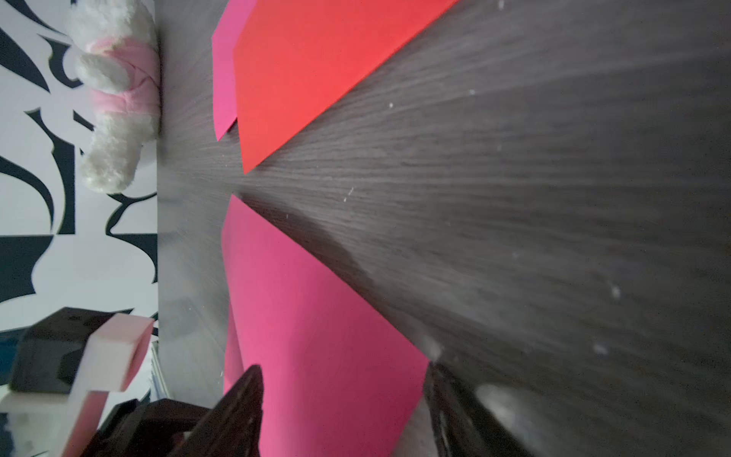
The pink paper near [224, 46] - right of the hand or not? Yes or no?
No
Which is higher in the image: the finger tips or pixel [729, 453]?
The finger tips
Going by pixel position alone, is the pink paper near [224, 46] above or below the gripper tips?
Above
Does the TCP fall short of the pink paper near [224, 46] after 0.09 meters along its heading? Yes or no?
Yes
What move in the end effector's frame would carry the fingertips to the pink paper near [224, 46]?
Left by 0.114 meters / up by 0.123 meters / forward by 0.204 meters
